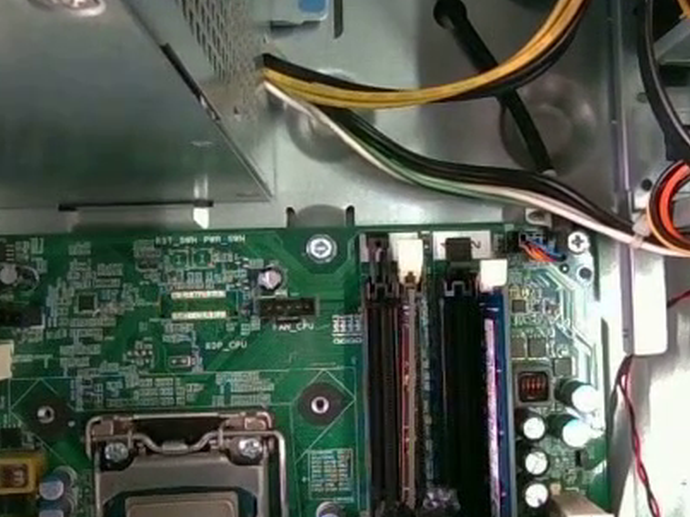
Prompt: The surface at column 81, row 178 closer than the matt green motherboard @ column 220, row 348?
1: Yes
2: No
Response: 1

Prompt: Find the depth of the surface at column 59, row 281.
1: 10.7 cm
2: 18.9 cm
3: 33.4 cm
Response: 2

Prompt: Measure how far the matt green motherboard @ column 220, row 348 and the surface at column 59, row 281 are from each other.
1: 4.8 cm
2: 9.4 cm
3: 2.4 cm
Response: 1

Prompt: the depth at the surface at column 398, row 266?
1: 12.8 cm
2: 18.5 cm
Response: 2

